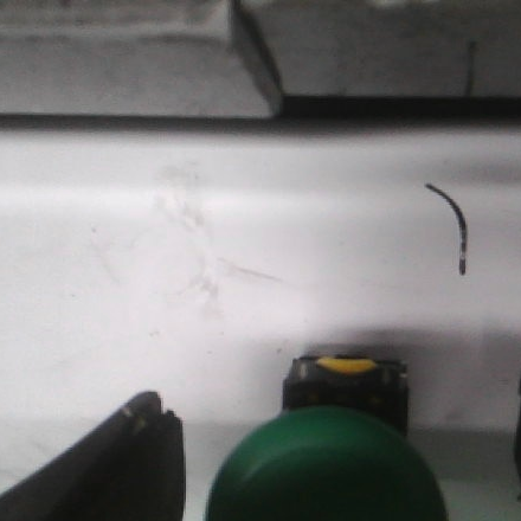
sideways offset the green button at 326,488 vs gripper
left 4 millimeters
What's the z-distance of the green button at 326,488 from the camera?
89 millimeters
